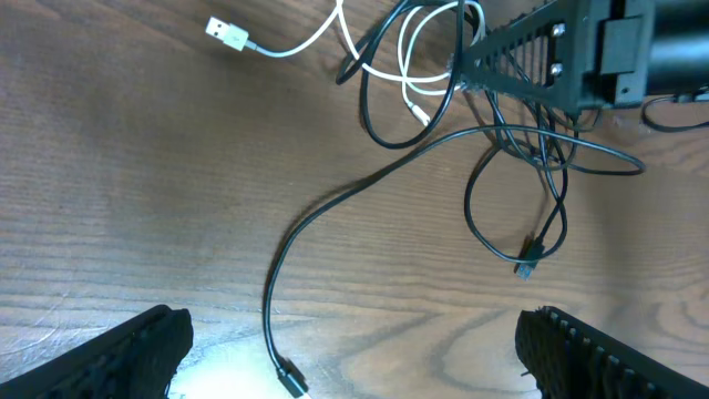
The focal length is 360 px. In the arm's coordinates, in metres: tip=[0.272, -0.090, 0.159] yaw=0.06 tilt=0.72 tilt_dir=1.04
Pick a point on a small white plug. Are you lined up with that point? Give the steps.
Small white plug: pixel (227, 32)
Where the gripper would land, going straight down: (245, 276)
Offset right in the picture: about -0.022 m
Offset up in the picture: about 0.168 m
Picture right, in the arm's axes = (cos(yaw), sin(yaw)) = (cos(0.06), sin(0.06)) = (0.998, 0.060)
Picture up, in the arm's axes = (-sin(yaw), cos(yaw)) = (-0.060, 0.998)
Move = offset right * picture right + offset up * picture up = -0.022 * (0.998, 0.060) + 0.168 * (-0.060, 0.998) = (-0.032, 0.166) m
Goal = tip + move = (0.272, -0.090) + (-0.032, 0.166) = (0.240, 0.076) m
Distance to move = sqrt((-0.032)^2 + 0.166^2) = 0.169 m
Lined up (within 0.02 m)? 0.169 >= 0.02, so no
